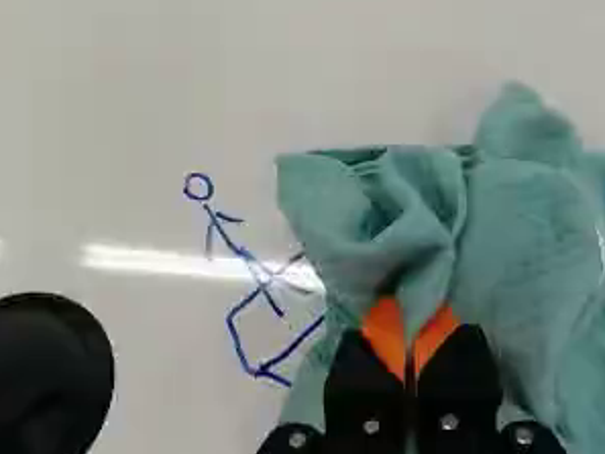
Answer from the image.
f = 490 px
Q: Depth of the green towel seen at [520, 249] from the viewer (cm)? Number only.
A: 16.2
Q: Kindly provide the distance between point [176, 320] and point [257, 255]. [cm] Number only.
A: 4.7
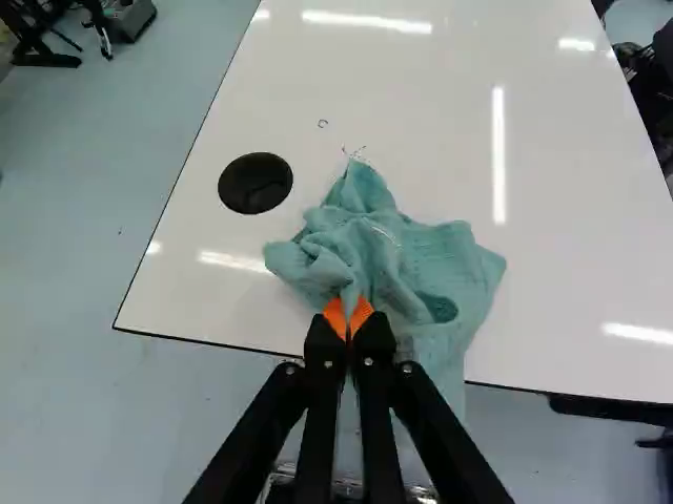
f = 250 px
Q: Depth of the black round cap seen at [255, 183] from the viewer (cm)? Number only.
A: 29.9
Q: Kindly provide the distance between the black round cap seen at [255, 183] and point [322, 356]. [cm] Number only.
A: 24.4
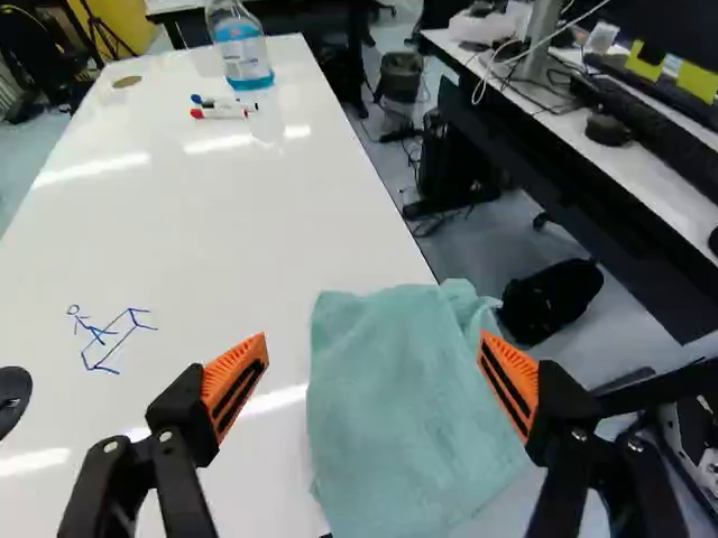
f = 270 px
Q: Depth of the towel seen at [398, 410] from the viewer (cm)? Number only.
A: 21.1
Q: Kindly provide the distance between the white desk seen at [226, 202] and the towel seen at [398, 410]. [cm] Number only.
A: 39.7
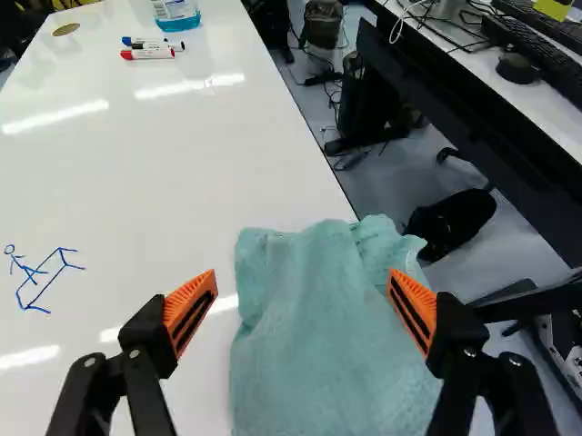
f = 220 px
Q: Depth of point [113, 112] from the viewer (cm)? Number only.
A: 38.4
Q: Kindly provide the distance between point [113, 112] and the towel seen at [319, 350]. [cm] Number only.
A: 51.5
